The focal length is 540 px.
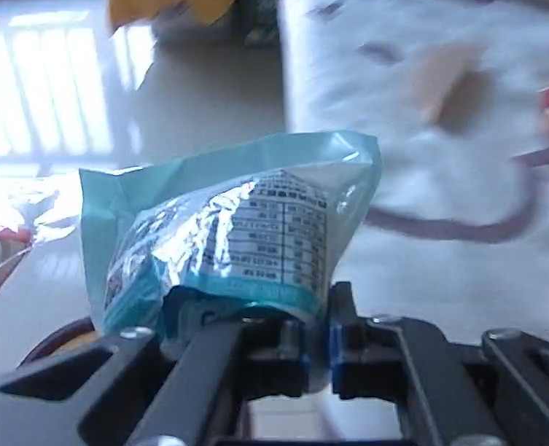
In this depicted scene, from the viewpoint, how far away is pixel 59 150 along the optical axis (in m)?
1.167

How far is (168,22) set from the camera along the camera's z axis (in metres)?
1.366

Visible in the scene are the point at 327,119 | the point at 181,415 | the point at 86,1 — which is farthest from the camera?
the point at 86,1

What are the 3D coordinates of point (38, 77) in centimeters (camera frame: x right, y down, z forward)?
(-66.9, -38.8, 138.1)

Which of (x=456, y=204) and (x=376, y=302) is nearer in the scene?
(x=376, y=302)

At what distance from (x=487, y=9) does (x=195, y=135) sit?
0.867 metres

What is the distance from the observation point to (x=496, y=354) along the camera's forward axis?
0.081 metres

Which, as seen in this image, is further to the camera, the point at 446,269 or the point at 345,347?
the point at 446,269

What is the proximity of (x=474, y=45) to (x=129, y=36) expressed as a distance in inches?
53.92

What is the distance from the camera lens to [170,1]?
1.282 metres

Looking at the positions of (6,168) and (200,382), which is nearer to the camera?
(200,382)

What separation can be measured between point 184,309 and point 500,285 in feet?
0.507

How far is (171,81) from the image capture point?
4.432 feet

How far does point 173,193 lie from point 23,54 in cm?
159.2

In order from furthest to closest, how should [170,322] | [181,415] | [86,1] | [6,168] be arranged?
[86,1] → [6,168] → [170,322] → [181,415]

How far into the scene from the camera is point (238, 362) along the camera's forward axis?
0.088m

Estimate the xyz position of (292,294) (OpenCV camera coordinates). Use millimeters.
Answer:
(4, 15, 114)

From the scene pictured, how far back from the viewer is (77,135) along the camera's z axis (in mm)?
1199

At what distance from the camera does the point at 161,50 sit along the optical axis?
1.467 m

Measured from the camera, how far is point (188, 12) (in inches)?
52.06

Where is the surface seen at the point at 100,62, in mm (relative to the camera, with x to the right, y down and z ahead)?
(-494, -438, 1424)

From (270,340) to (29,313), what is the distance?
34.97 inches

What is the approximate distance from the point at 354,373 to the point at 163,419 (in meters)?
0.040
